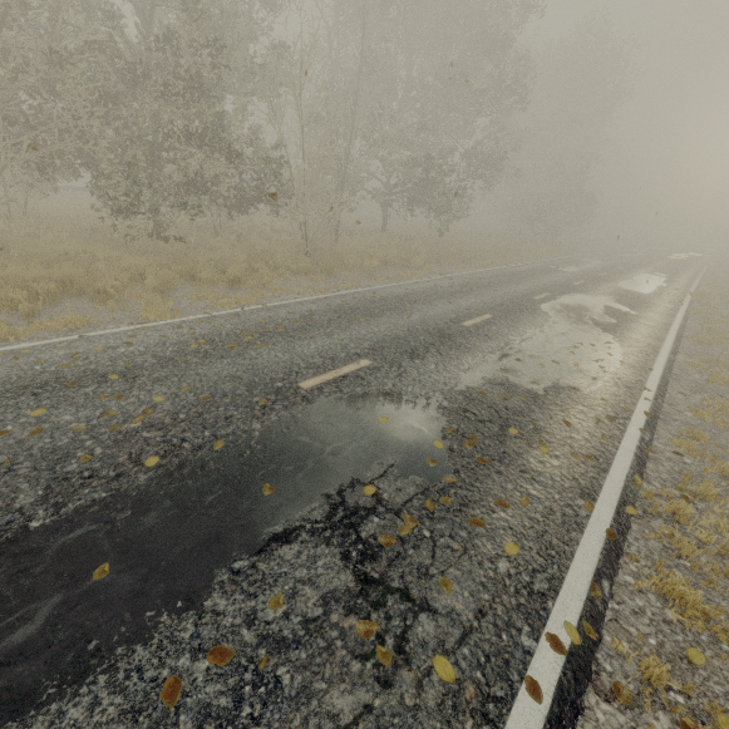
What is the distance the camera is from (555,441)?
206 inches

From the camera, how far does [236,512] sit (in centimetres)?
337

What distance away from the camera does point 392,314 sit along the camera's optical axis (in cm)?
932

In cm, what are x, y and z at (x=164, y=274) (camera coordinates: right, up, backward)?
(-477, 216, -936)

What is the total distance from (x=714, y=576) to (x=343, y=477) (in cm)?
349

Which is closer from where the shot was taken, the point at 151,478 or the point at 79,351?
the point at 151,478

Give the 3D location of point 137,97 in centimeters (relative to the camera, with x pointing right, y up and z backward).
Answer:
(-650, 765, -1101)

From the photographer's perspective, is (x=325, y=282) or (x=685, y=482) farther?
(x=325, y=282)

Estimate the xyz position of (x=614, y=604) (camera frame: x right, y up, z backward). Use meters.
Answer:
(1.99, -1.91, -3.34)

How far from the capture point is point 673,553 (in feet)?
13.0

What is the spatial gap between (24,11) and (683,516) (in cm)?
1769

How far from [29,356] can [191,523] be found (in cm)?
421

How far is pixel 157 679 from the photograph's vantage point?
2.26 meters

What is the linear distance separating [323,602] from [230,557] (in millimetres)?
758

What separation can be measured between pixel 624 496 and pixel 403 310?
6.21 m

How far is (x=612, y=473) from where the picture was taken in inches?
189

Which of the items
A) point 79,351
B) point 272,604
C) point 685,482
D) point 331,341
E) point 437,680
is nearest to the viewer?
point 437,680

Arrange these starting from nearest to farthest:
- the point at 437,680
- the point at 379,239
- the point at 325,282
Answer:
the point at 437,680 → the point at 325,282 → the point at 379,239

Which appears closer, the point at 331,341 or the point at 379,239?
the point at 331,341

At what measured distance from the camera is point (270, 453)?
4.11m

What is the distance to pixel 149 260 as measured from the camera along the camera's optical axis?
40.3 ft

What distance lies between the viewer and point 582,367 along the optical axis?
7.81 meters

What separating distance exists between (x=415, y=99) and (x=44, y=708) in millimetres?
25999
